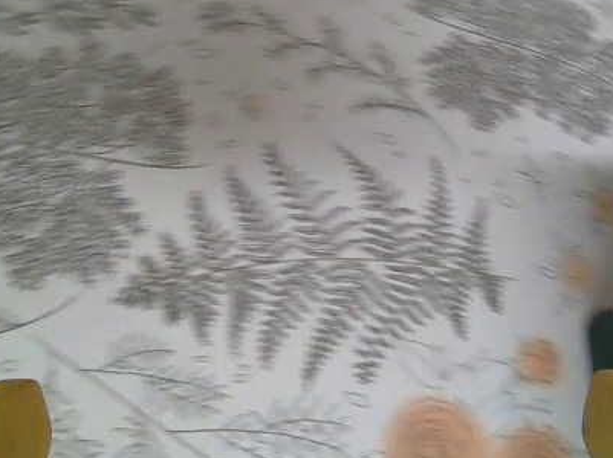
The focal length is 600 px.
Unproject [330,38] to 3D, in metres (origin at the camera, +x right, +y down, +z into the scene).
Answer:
(0.011, -0.087, 0.267)

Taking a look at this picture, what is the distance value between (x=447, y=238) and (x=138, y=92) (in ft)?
0.481

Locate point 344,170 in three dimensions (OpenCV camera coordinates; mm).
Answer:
(16, -26, 256)

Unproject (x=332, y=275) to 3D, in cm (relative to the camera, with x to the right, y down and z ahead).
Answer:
(1.1, 1.9, 24.7)

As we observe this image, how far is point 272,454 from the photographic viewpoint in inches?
9.13

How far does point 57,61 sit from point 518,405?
0.241 metres

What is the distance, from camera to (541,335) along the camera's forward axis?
25.3 centimetres

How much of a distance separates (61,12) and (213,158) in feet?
0.309

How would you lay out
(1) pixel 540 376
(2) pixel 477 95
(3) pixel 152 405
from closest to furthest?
1. (3) pixel 152 405
2. (1) pixel 540 376
3. (2) pixel 477 95

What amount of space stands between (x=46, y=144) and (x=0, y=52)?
4.7cm

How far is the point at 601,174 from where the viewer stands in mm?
271

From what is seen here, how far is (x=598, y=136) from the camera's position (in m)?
0.275

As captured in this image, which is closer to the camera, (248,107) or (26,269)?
(26,269)

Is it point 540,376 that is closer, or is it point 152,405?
point 152,405

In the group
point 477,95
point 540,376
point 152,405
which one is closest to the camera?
point 152,405

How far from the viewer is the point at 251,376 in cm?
23.6

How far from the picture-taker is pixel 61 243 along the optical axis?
0.775 ft

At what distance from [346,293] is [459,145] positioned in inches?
3.32

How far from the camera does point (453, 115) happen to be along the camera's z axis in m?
0.268

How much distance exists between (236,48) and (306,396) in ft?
0.495

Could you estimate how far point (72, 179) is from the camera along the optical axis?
0.241m

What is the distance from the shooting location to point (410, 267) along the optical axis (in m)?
0.252
